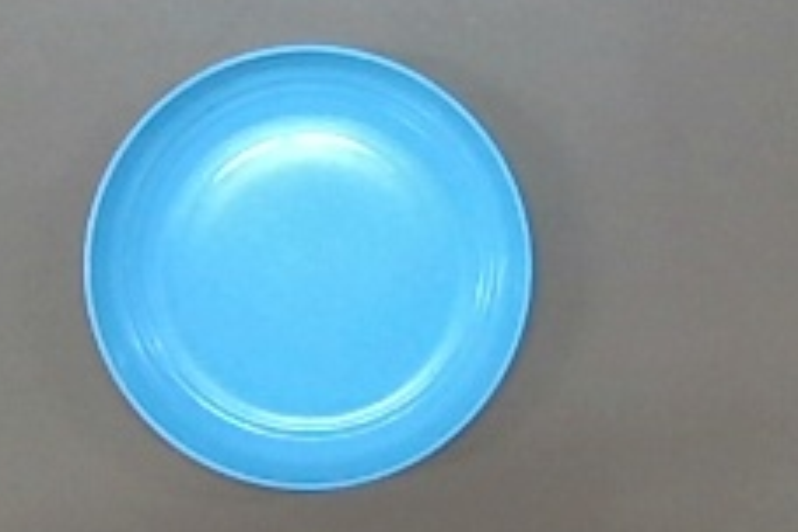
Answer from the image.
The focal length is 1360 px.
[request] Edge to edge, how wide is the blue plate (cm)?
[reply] In reality, the blue plate is 19.7 centimeters wide.
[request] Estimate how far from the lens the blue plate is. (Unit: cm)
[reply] The distance from the camera to the blue plate is 61.7 centimeters.
